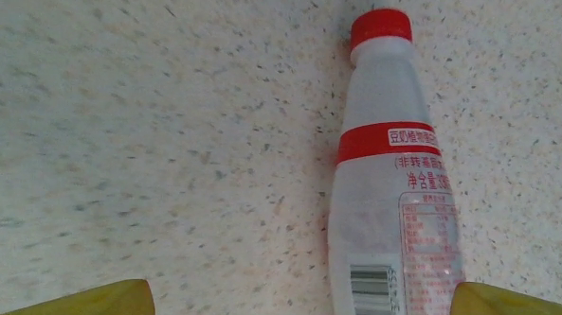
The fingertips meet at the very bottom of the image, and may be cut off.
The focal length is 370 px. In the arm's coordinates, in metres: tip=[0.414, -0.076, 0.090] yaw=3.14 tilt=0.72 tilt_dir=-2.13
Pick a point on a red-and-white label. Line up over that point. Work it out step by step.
Red-and-white label: pixel (368, 140)
Where the gripper would land: (229, 265)
Gap right in the picture ≈ 0.049 m
Gap up in the picture ≈ 0.053 m
Picture right, in the arm's axes = (cos(yaw), sin(yaw)) = (cos(3.14), sin(3.14)) = (-1.000, 0.002)
Picture up, in the arm's axes = (-sin(yaw), cos(yaw)) = (-0.002, -1.000)
Move = gap right * picture right + gap up * picture up = 0.049 * (-1.000, 0.002) + 0.053 * (-0.002, -1.000) = (-0.049, -0.053) m
Goal = tip + move = (0.414, -0.076) + (-0.049, -0.053) = (0.365, -0.129) m
Distance to move = sqrt((-0.049)^2 + (-0.053)^2) = 0.072 m
Lined up already (within 0.02 m)? 0.072 >= 0.02, so no
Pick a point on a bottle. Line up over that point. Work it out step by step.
Bottle: pixel (395, 260)
Where the gripper would land: (229, 265)
Gap right in the picture ≈ 0.052 m
Gap up in the picture ≈ 0.005 m
Picture right, in the arm's axes = (cos(yaw), sin(yaw)) = (cos(3.14), sin(3.14)) = (-1.000, 0.002)
Picture up, in the arm's axes = (-sin(yaw), cos(yaw)) = (-0.002, -1.000)
Move = gap right * picture right + gap up * picture up = 0.052 * (-1.000, 0.002) + 0.005 * (-0.002, -1.000) = (-0.052, -0.005) m
Goal = tip + move = (0.414, -0.076) + (-0.052, -0.005) = (0.362, -0.081) m
Distance to move = sqrt((-0.052)^2 + (-0.005)^2) = 0.052 m
Lined up already (within 0.02 m)? 0.052 >= 0.02, so no
